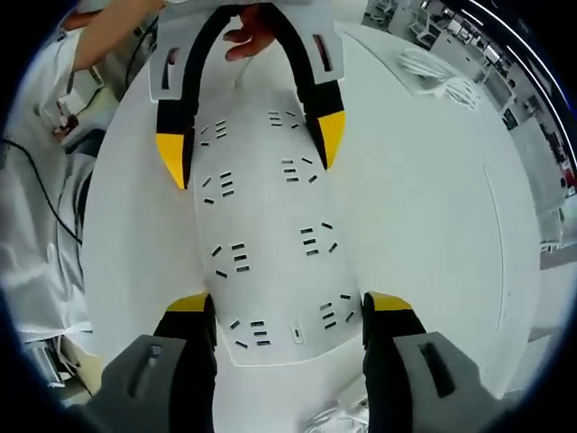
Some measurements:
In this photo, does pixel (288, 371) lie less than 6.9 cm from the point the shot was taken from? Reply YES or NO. NO.
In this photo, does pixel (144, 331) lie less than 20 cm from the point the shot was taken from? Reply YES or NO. YES.
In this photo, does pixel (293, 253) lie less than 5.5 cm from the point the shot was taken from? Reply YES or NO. NO.
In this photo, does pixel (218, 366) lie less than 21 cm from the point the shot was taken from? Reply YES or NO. YES.
